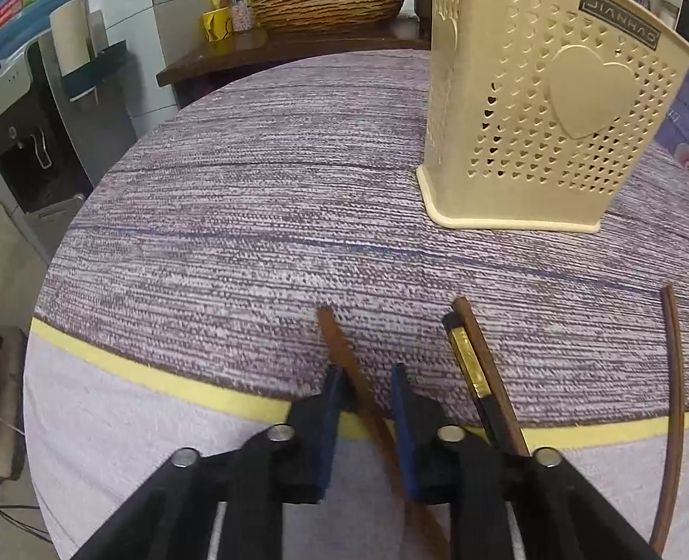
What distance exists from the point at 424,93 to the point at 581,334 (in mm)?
289

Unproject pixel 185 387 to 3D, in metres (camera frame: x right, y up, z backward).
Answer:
(-0.074, -0.048, -0.128)

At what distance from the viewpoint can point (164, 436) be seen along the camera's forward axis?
0.114m

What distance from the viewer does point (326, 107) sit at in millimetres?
278

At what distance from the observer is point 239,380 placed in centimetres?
13.0

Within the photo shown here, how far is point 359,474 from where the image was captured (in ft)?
0.346

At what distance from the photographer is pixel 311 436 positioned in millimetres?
79

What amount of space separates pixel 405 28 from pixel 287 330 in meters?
0.776

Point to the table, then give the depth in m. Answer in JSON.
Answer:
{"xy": [261, 234], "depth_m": 0.179}

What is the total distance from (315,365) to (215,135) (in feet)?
0.792

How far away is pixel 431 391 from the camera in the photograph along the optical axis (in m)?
0.123

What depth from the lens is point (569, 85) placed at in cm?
9.4

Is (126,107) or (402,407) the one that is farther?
(126,107)

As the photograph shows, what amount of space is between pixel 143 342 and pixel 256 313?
2.61 inches

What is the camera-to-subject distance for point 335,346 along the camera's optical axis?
13.8 centimetres

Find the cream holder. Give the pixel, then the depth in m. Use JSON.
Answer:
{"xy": [547, 115], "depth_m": 0.112}

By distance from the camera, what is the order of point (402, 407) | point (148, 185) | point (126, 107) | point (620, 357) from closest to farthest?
point (402, 407) < point (620, 357) < point (148, 185) < point (126, 107)

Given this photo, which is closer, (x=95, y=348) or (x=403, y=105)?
(x=95, y=348)

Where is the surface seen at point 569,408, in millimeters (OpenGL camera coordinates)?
(102, -58, -110)

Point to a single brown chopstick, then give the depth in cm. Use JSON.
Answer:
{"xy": [337, 341], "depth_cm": 13.9}
